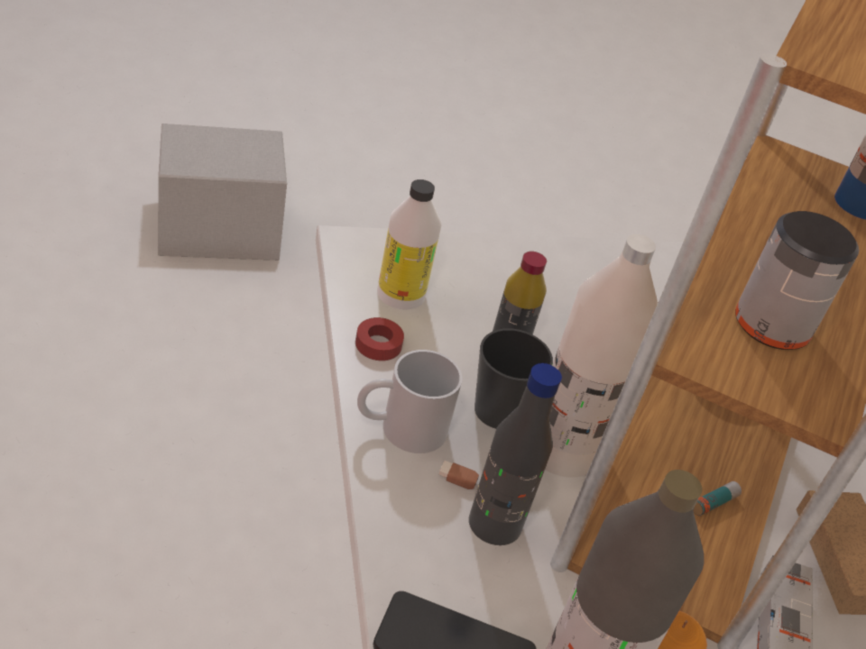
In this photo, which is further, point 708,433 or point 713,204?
point 708,433

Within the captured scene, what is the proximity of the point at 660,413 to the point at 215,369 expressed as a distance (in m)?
1.222

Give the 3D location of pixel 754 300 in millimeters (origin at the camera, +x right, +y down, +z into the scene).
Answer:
(292, -22, 971)

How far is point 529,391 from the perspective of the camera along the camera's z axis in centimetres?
102.3

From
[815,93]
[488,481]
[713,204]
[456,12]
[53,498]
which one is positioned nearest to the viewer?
[815,93]

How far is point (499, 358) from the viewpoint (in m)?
1.284

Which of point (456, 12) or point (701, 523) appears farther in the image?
point (456, 12)

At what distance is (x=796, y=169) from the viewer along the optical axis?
1237 mm

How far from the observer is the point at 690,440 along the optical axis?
1298mm

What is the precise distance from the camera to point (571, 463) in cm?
122.2

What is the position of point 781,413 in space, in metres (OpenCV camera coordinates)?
(0.300, 0.076, 0.919)

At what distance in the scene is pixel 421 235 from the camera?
52.27 inches

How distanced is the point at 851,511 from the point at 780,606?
18.5cm

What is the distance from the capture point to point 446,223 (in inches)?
111.44

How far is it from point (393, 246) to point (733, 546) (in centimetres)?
54.1

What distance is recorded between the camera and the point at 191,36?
3328mm

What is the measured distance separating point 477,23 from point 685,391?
2642mm

